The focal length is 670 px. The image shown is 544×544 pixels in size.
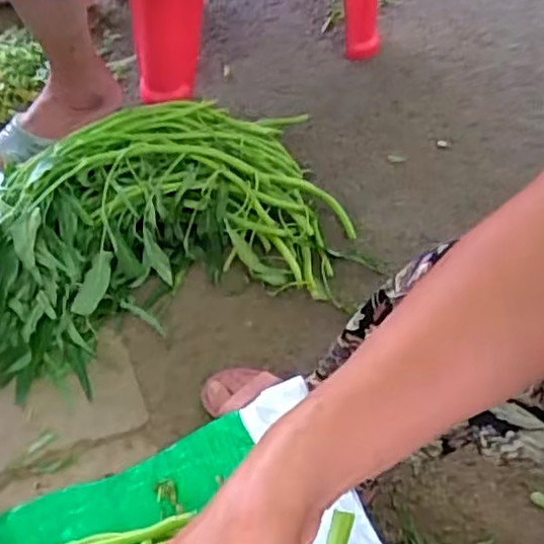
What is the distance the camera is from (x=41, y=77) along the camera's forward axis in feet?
3.449

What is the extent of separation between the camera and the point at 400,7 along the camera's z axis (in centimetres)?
122.2

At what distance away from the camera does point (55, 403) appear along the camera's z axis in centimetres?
77.4

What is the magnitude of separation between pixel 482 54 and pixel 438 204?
14.12 inches

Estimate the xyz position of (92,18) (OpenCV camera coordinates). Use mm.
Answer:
(-308, -434, 1157)

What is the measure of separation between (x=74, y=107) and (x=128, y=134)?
6.91 inches

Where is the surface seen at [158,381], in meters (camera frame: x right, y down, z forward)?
(-0.138, 0.133, 0.810)

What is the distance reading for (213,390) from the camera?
77.4 cm

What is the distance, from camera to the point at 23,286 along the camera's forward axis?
0.783 meters

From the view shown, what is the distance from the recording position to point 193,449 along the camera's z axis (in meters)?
0.733

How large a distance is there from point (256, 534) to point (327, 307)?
1.988 feet

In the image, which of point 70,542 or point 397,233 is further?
point 397,233

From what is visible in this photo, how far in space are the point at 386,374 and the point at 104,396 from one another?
1.850 ft

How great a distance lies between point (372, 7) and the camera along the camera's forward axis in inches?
48.84

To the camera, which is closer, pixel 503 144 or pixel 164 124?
pixel 164 124

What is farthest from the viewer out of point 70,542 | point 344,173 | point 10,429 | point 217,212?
point 344,173

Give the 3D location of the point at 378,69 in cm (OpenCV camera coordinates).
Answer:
(17.7, -33.8, 113.9)

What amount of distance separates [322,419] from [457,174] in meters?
0.790

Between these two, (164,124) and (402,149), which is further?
(402,149)

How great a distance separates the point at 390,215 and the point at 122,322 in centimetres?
40.2

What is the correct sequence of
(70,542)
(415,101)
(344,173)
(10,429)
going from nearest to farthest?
(70,542) → (10,429) → (344,173) → (415,101)

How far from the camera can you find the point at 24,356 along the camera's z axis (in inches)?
30.96

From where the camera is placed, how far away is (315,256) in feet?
2.903
